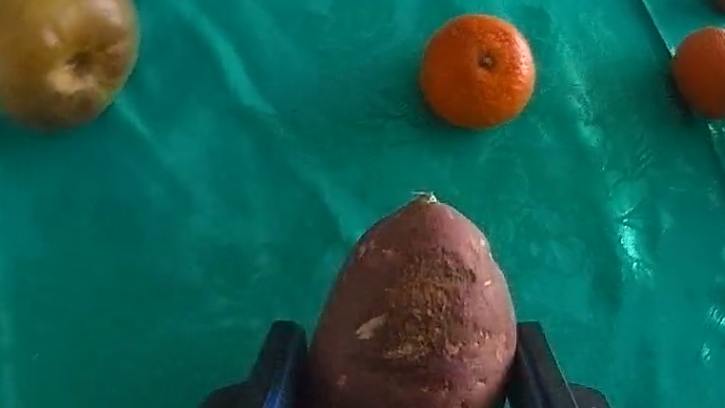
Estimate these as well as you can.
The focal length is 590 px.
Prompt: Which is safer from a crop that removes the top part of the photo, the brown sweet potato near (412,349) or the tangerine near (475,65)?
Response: the brown sweet potato

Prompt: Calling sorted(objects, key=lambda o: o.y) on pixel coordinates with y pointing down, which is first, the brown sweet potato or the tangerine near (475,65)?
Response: the tangerine

